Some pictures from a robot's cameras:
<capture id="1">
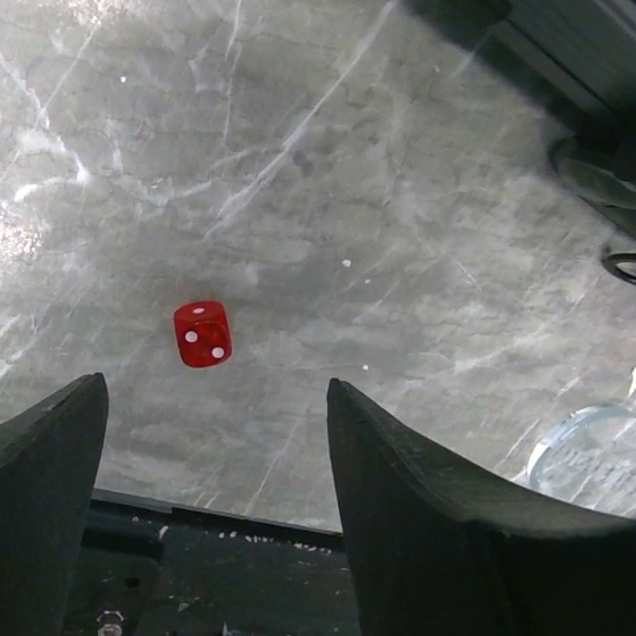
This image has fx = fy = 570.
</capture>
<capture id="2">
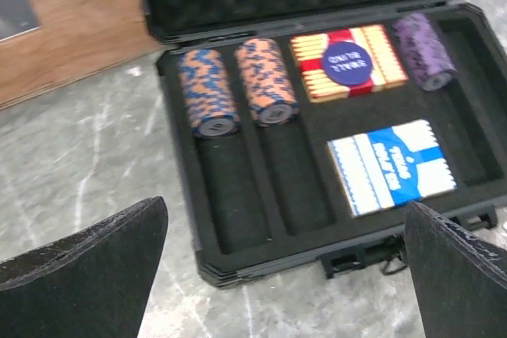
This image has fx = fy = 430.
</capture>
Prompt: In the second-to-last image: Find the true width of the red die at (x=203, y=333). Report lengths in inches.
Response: 0.7

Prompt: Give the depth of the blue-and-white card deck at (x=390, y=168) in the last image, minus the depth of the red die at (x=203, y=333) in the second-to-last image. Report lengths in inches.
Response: 6.3

